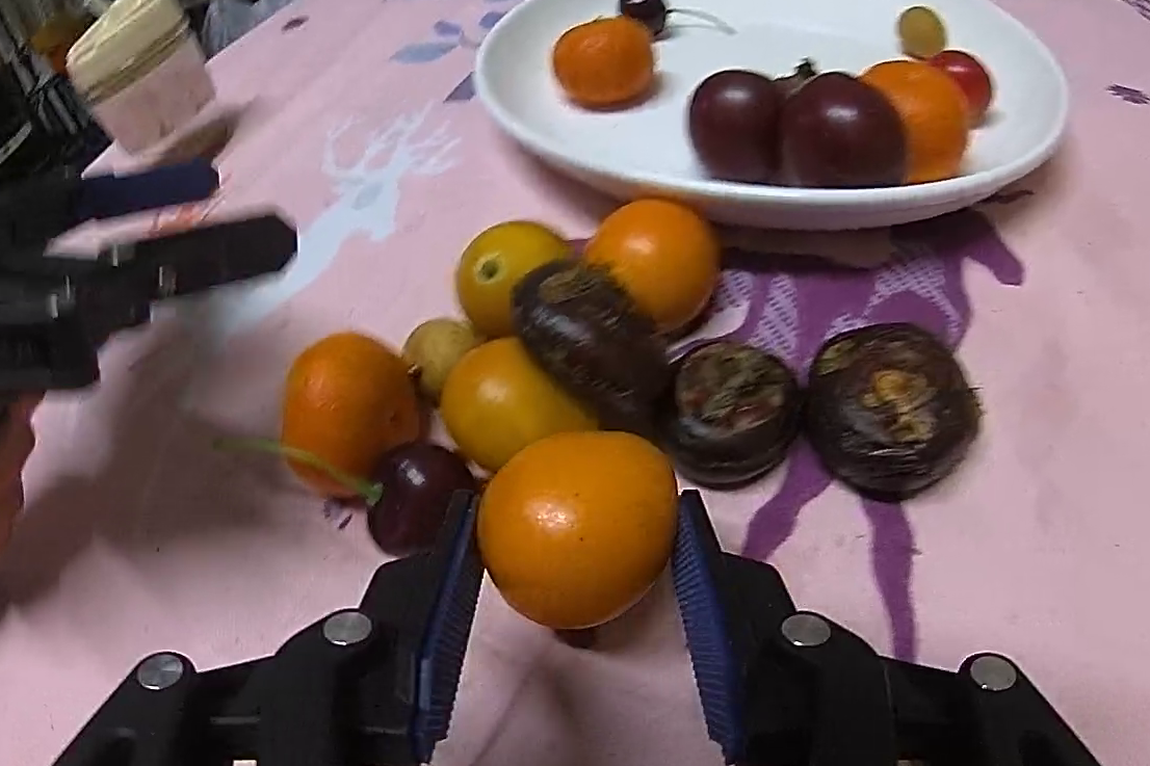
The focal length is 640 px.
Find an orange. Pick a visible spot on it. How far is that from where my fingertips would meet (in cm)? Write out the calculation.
Where the fingertips would meet: at (584, 524), depth: about 12.9 cm
Orange: at (577, 519), depth: about 10.2 cm
Forward = object depth - fingertip depth = 10.2 - 12.9 = -2.7 cm
Right of the fingertips: about -0.1 cm
Down from the fingertips: about -0.8 cm
Distance = sqrt(forward^2 + right^2 + down^2) = sqrt((-2.7)^2 + (-0.1)^2 + (-0.8)^2) = 2.8 cm
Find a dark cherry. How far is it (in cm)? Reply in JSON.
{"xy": [843, 134], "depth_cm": 16.5}
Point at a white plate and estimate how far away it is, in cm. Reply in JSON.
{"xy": [791, 2], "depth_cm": 30.0}
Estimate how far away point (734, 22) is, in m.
0.300
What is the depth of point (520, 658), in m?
0.134
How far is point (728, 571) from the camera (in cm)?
9.3
